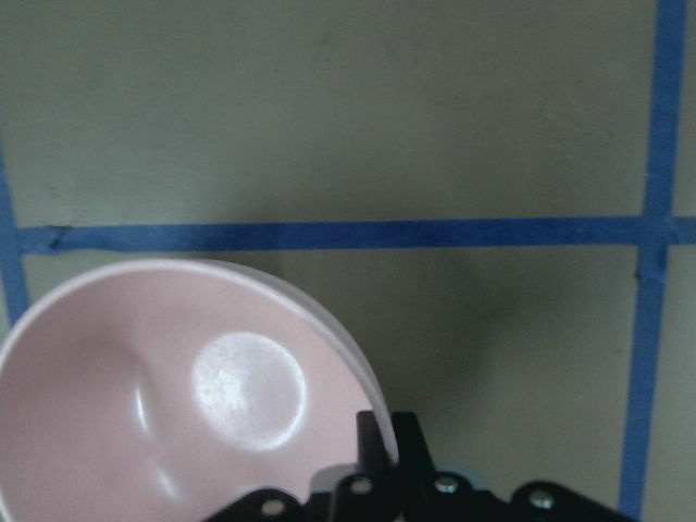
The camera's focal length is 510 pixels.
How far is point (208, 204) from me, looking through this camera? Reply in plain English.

Its depth is about 7.6 in.

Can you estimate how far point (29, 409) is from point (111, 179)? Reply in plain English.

Somewhere around 3.5 in.

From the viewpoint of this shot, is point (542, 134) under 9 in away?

yes

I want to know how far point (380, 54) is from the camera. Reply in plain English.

7.0 in or so.

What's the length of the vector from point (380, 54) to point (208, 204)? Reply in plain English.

About 3.3 in.

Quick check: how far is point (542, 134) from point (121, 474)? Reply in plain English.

Somewhere around 7.4 in.

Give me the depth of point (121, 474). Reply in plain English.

Looks like 6.8 in.

